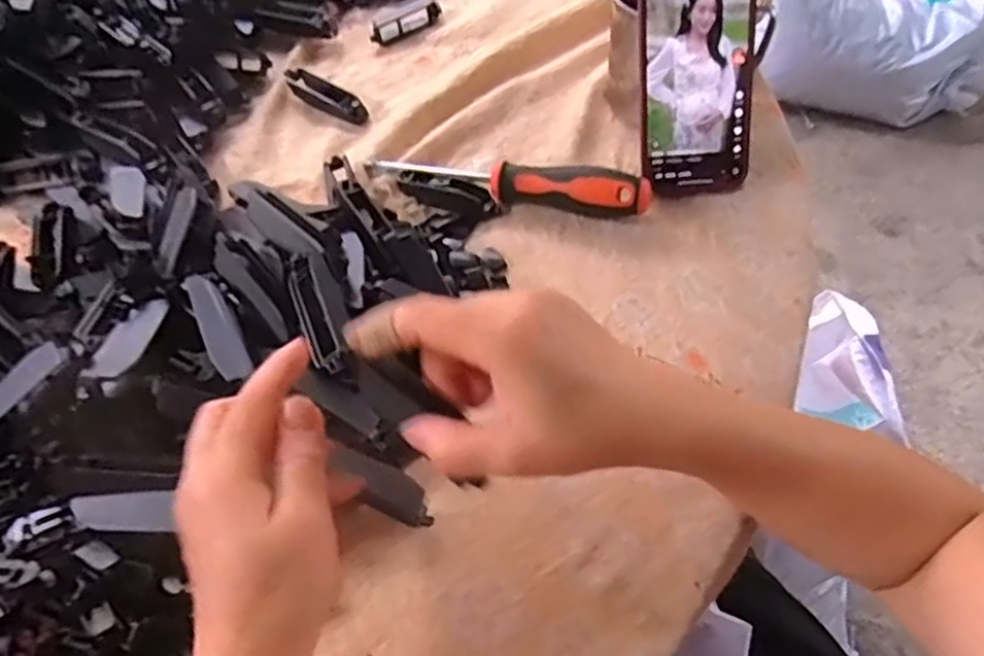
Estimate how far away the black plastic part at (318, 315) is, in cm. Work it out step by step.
Opposite edges: (292, 255), (337, 375)
True size ≈ 6.8 cm
Size in pixels = sqrt((337 - 292)^2 + (375 - 255)^2) = 128 px
Focal length ≈ 690 px
Distance from the camera = focal length * true size / size in pixels = 690 * 6.8 / 128 = 36.7 cm
